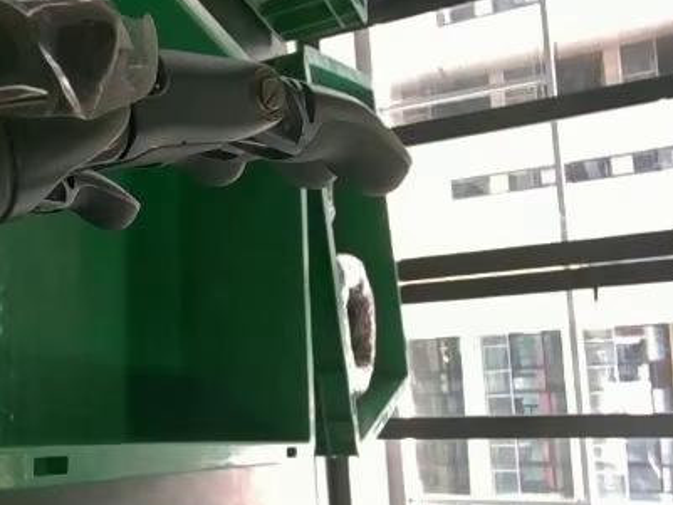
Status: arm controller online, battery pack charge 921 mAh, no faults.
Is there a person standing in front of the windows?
No, nobody can be seen in front of the windows.
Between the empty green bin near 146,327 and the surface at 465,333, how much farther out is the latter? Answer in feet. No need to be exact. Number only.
6
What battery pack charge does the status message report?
The status message reports a battery pack charge of 921 mAh.
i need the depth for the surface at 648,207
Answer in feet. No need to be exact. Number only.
8
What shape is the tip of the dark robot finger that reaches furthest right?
The fingertip is rounded.
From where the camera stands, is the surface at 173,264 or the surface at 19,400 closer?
surface at 19,400
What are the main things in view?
Robot hand, green bins, windows, buildings outside
